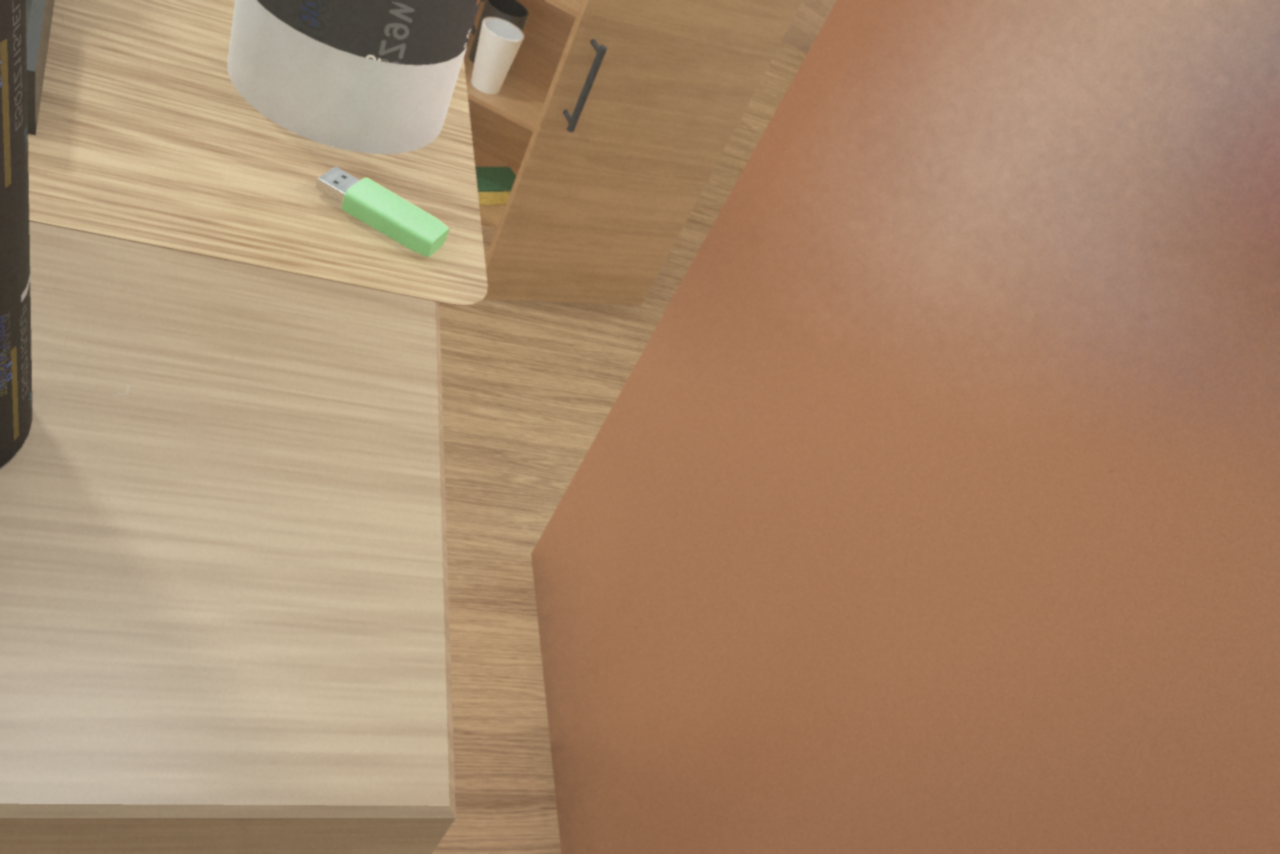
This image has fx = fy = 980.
straight-line distance pixel column 328, row 85 to the plug at column 385, row 211 (millimeters):
56
straight-line distance pixel column 584, row 141 to pixel column 250, row 804 (millimeters):
1334
straight-line distance pixel column 455, row 105 to pixel column 343, row 204 (millimeters):
110
straight-line distance pixel column 41, row 138 to pixel column 278, row 17 (millimeters):
90
the plug at column 385, row 211 z distance from camera (millimeters):
353
pixel column 455, row 105 distance from viewpoint (millimeters):
441
